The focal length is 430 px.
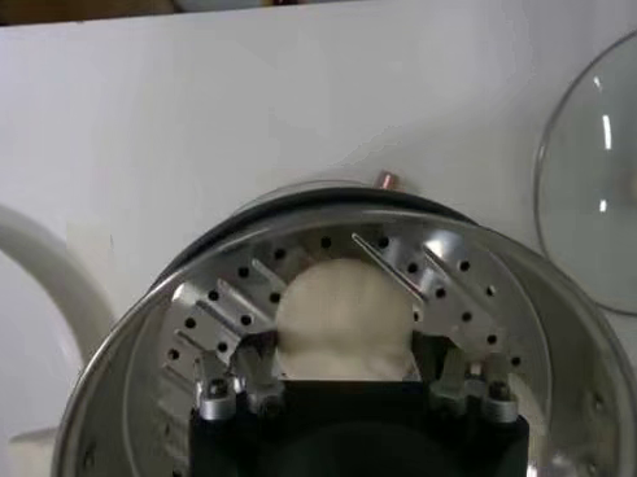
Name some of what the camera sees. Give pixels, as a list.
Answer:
- cream-white baozi [344,318]

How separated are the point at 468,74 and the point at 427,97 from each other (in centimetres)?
4.4

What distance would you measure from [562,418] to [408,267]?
14.1 cm

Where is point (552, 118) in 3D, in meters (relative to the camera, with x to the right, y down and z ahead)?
(0.220, -0.113, 0.395)

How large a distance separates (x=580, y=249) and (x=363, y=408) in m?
0.37

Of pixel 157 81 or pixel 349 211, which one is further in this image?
pixel 157 81

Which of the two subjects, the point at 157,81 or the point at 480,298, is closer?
the point at 480,298

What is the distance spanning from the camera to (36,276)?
372 millimetres

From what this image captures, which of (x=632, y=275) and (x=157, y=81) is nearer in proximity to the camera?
(x=157, y=81)

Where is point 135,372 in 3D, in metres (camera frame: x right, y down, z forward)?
(-0.108, 0.079, 0.251)

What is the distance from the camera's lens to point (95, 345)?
0.40m

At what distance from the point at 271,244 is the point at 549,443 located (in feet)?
0.75

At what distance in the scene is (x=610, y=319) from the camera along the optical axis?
44.0 cm

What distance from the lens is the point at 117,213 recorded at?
38.4 centimetres

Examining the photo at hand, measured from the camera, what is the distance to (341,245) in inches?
10.11

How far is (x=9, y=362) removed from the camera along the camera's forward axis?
396 mm

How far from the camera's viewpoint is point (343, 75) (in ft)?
1.24

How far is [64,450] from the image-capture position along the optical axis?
192 mm
